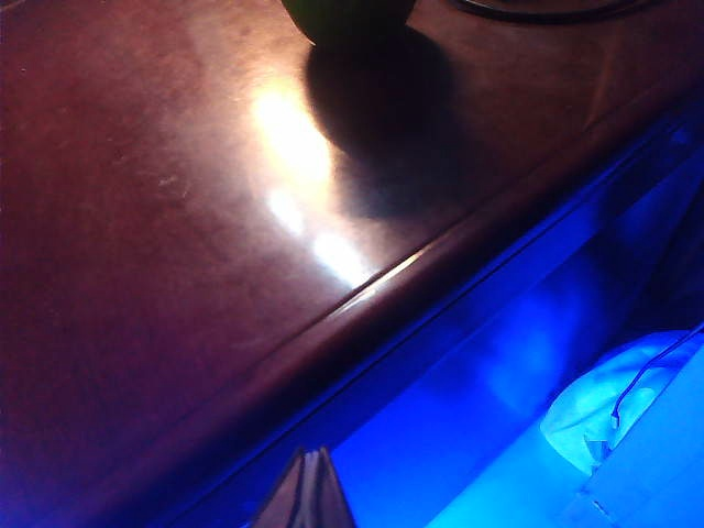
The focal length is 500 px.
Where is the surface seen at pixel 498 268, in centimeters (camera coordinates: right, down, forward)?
(5.7, 0.3, 20.2)

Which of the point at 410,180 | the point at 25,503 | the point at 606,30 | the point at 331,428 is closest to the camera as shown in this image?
the point at 25,503

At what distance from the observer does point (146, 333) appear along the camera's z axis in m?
0.177

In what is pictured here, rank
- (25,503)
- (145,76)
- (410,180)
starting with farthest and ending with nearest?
1. (145,76)
2. (410,180)
3. (25,503)

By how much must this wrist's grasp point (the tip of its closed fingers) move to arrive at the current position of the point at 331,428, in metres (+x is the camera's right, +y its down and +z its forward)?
(-0.001, 0.022, 0.083)

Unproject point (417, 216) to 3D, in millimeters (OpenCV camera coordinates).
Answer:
(24, -18, 199)

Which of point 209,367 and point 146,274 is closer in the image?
point 209,367

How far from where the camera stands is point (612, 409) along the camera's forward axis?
768 mm

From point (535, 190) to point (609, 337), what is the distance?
0.802 m

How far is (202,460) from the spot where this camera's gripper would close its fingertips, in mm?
68

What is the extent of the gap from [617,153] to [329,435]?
6.70 inches

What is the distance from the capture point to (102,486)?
0.474ft

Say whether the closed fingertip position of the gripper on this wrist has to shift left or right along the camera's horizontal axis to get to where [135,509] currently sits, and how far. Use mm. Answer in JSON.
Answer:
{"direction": "left", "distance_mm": 54}

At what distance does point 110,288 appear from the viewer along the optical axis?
0.192 metres

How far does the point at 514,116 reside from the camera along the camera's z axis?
0.235 m

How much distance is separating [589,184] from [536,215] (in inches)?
1.30

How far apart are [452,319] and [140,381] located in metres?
0.115

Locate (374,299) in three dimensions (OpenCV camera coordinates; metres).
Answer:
(0.006, 0.013, 0.175)

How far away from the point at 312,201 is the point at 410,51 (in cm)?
12.9

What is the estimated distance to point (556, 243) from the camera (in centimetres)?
22.3

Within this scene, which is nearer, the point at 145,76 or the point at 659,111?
the point at 659,111

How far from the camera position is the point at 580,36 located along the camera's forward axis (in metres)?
0.275

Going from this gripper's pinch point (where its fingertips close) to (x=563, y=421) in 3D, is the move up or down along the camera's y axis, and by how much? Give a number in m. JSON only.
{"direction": "down", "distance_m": 0.225}

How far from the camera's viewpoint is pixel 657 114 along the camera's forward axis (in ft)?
0.753

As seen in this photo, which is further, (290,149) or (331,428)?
(290,149)

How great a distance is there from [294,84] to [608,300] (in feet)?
2.192

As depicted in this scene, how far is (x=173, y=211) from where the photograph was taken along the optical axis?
0.217 meters
